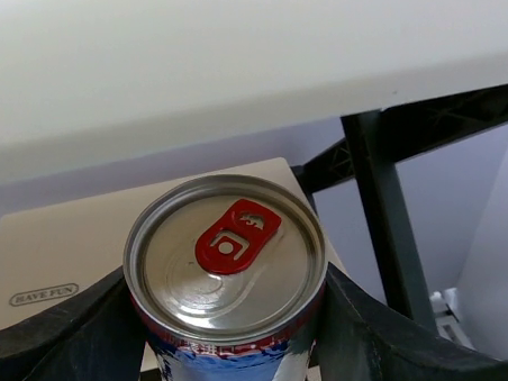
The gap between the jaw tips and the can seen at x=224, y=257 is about 0.038 m.
